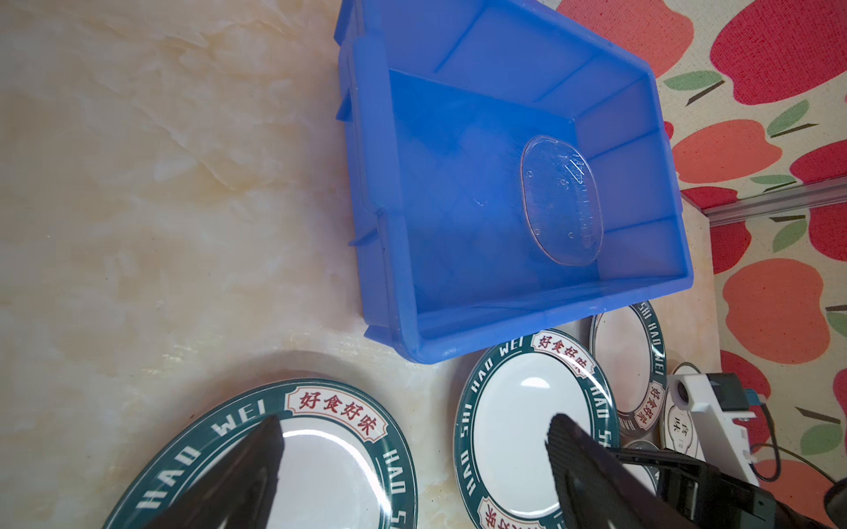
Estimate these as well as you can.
fingertip line-up move for the lettered plate located at (345, 483) (cm): left: 4.9 / down: 13.9
the rimmed plate located at (536, 377) horizontal offset from tool tip (cm): right: 12.4
the blue plastic bin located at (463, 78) lateral displacement from the fingertips (cm): right: 5.0
fingertip advance needed to reach the rimmed plate located at (536, 377) (cm): 15.6
the lettered plate located at (345, 483) offset from fingertips along pointing direction (cm): 5.9
the blue plastic bin vertical offset from gripper line, end-effector frame (cm): up: 10.6
